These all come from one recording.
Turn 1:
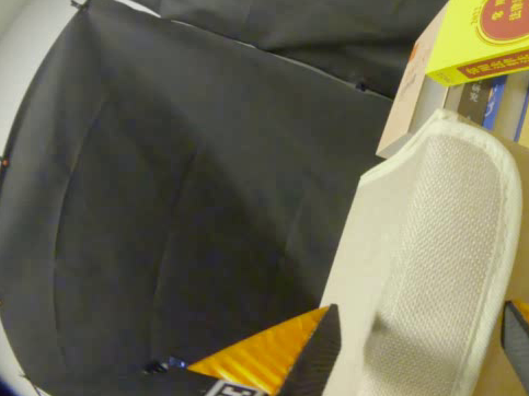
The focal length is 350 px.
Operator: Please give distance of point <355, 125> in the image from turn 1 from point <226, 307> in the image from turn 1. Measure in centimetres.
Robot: 74.5 cm
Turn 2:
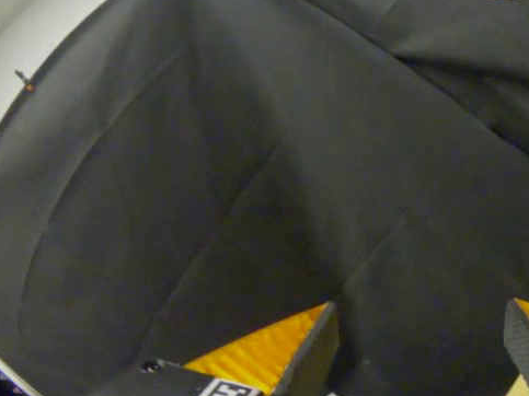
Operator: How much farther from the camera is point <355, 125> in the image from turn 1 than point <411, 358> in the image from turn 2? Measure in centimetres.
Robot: 25.2 cm
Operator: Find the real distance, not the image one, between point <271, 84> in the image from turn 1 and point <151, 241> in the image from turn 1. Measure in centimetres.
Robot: 66.6 cm
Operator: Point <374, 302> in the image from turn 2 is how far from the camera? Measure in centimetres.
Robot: 75.1 cm
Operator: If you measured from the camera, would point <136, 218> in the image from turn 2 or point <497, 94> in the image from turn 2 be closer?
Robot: point <497, 94> in the image from turn 2
